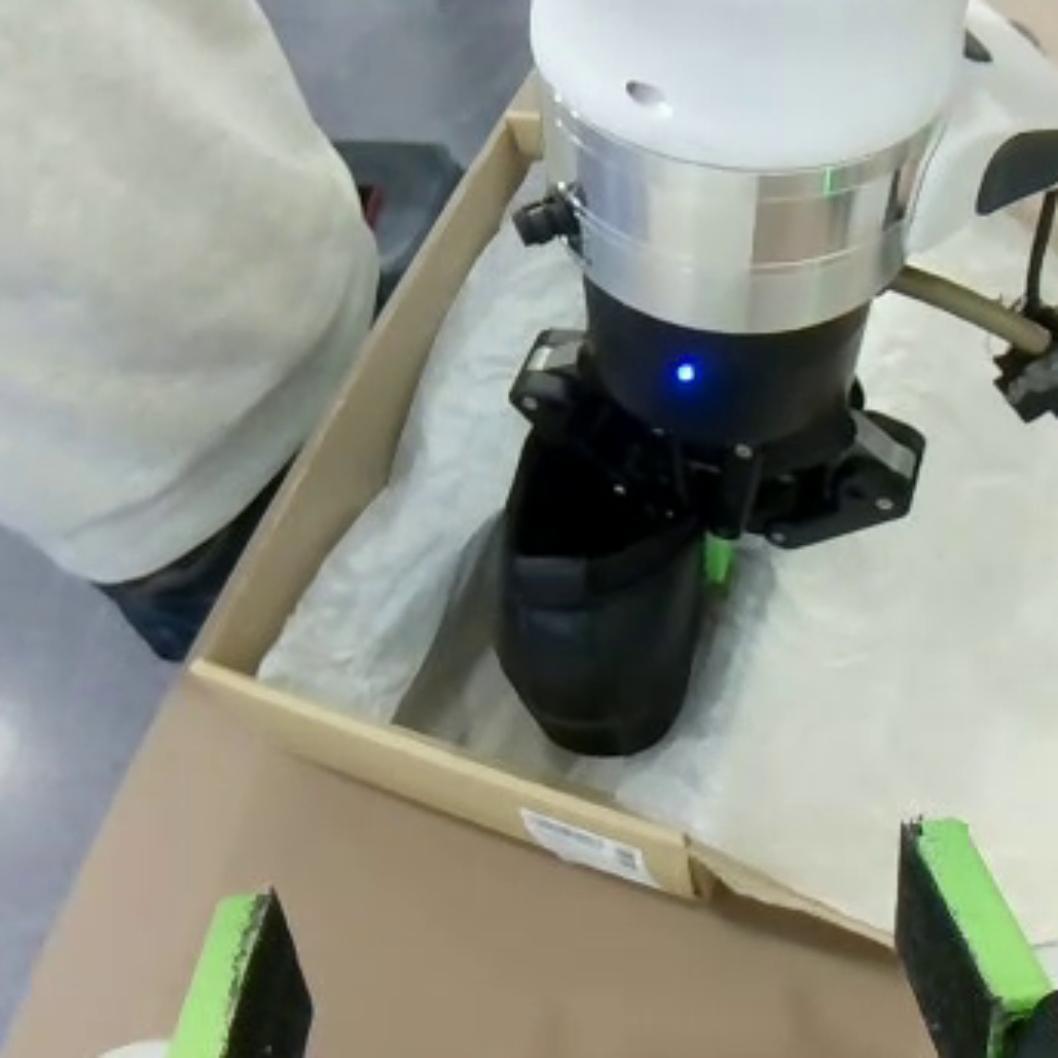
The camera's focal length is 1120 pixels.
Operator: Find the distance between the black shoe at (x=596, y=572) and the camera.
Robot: Its depth is about 0.350 m.
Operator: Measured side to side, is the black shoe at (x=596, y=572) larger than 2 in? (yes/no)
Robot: yes
